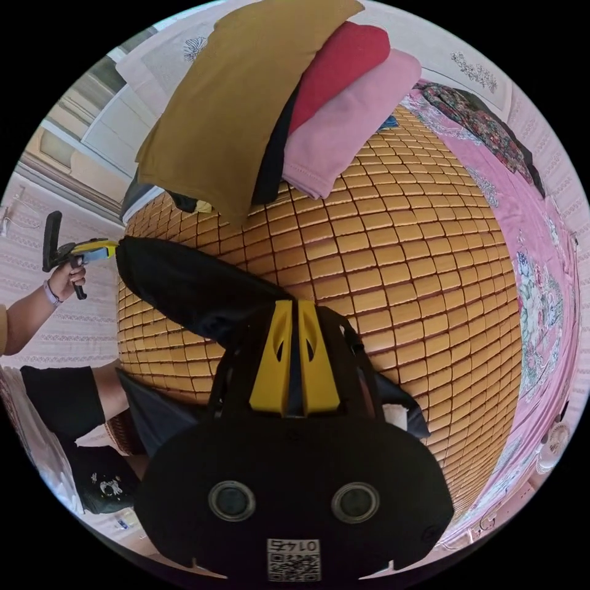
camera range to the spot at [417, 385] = 6.1 inches
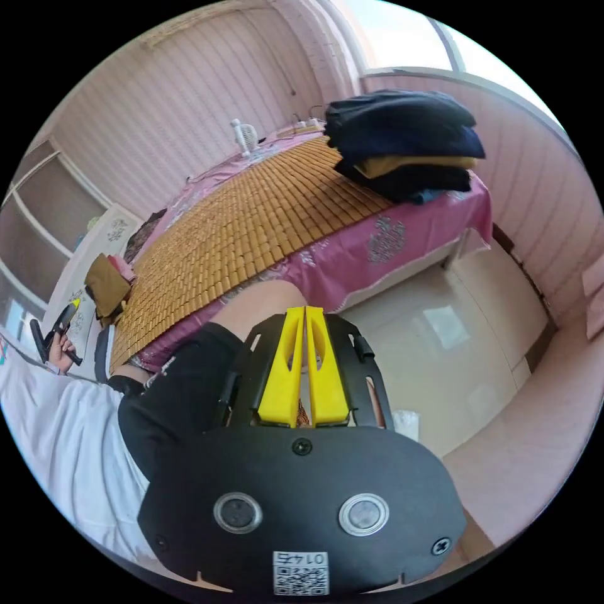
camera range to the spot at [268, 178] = 24.8 inches
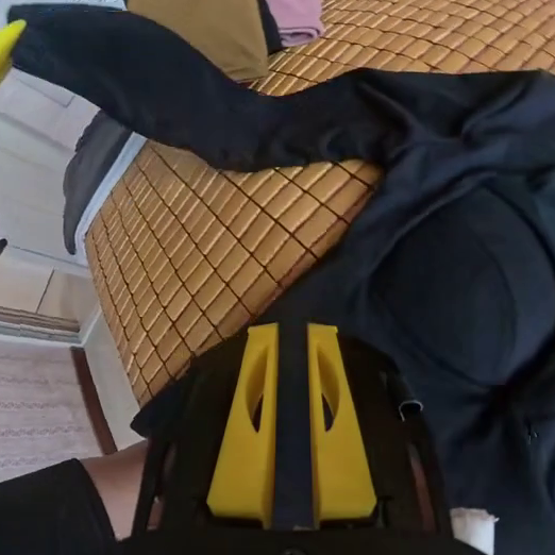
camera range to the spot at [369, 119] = 10.5 inches
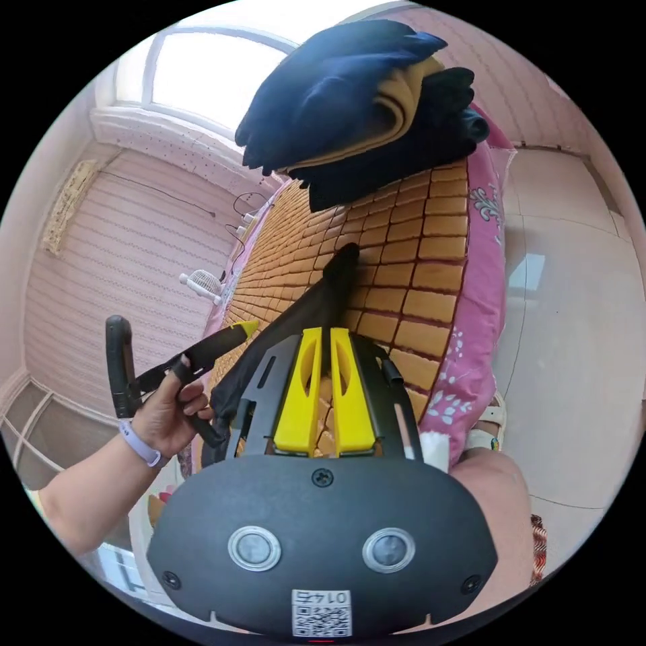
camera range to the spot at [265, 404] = 2.8 inches
